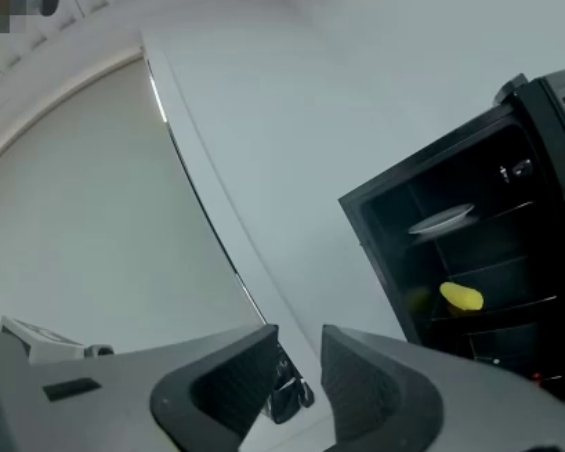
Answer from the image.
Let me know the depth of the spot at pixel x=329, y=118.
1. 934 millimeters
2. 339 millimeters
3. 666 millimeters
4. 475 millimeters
1. 934 millimeters
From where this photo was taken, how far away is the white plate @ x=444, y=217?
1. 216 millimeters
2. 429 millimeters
2. 429 millimeters
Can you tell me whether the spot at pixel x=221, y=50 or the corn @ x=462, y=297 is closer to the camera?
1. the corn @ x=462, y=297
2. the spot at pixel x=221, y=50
1. the corn @ x=462, y=297
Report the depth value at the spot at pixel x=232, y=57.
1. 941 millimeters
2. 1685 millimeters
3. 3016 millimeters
1. 941 millimeters
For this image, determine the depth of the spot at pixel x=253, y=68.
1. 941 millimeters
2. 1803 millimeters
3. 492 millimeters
1. 941 millimeters
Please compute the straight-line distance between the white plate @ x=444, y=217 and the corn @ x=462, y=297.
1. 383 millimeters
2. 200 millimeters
2. 200 millimeters
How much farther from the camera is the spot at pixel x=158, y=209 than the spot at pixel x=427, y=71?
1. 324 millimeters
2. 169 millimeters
1. 324 millimeters
